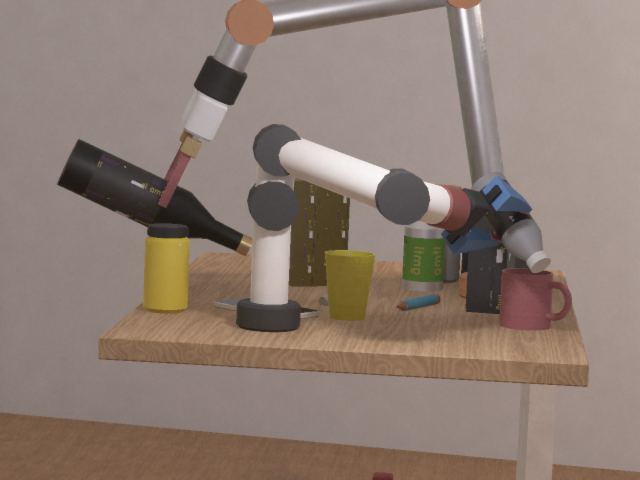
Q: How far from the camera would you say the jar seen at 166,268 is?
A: 9.2 feet
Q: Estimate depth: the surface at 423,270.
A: 10.3 feet
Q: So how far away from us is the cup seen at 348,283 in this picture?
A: 9.2 feet
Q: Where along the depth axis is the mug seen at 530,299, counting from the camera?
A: 9.1 feet
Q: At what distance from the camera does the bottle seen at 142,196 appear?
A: 9.8 feet
